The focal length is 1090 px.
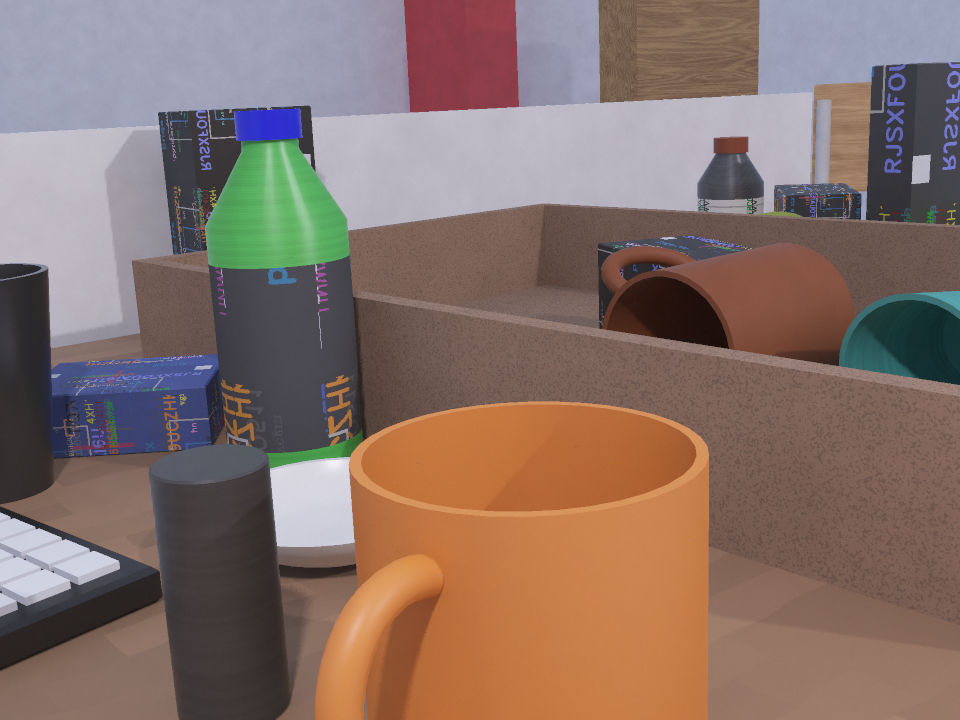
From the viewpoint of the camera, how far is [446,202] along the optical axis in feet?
3.457

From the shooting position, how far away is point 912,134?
0.786 metres

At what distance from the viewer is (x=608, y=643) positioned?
24.2cm

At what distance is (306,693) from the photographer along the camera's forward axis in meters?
0.324

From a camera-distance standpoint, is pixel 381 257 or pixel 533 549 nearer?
pixel 533 549

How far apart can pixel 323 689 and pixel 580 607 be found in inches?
2.29

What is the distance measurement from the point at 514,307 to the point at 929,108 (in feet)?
1.127

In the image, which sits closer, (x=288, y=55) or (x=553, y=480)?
(x=553, y=480)

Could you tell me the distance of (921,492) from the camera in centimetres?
34.8

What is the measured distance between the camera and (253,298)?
48.6 centimetres

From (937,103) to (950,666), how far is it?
0.577 metres

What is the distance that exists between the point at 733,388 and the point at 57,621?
0.245m

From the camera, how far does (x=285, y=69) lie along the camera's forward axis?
12.391ft

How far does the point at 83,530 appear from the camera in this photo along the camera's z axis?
0.459m

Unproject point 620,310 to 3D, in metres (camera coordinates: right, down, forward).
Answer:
(0.073, -0.026, 0.564)

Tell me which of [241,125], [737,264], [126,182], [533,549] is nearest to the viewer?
[533,549]

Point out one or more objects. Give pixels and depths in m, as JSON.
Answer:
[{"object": "box", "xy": [136, 405], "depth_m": 0.553}]

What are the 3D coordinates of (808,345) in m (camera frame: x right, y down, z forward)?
(0.167, -0.007, 0.553)
